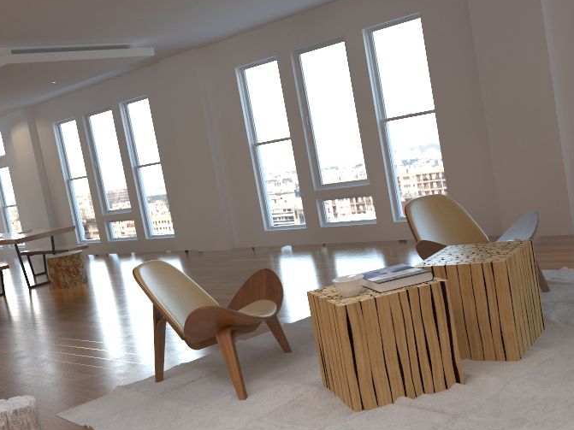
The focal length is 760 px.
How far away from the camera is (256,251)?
959 cm

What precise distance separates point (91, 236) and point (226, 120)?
14.0ft

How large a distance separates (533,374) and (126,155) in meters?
9.03

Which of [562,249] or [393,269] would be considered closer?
[393,269]

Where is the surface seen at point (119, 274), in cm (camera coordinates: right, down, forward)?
(-217, 77, 973)

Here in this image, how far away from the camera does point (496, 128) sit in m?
7.26

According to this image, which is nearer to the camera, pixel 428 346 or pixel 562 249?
pixel 428 346

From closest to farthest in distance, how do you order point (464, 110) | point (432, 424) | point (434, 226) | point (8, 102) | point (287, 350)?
point (432, 424) → point (287, 350) → point (434, 226) → point (464, 110) → point (8, 102)

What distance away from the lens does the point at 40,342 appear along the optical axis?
637 cm

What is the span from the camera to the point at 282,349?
15.3ft

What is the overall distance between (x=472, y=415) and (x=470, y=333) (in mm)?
773

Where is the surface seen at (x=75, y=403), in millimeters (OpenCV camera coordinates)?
(-1246, 1115, 4425)

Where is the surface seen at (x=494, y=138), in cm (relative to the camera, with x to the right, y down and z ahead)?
(197, -72, 730)

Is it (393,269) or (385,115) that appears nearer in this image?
(393,269)

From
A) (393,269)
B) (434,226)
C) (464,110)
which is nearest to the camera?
(393,269)

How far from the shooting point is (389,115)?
836 cm

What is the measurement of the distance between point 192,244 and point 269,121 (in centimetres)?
240

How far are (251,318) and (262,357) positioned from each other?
73 centimetres

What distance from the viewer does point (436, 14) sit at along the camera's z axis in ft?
24.9

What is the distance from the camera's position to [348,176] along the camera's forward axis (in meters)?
8.86

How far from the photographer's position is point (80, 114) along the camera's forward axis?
1232 centimetres

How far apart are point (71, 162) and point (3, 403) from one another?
9.97 meters

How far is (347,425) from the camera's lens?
131 inches
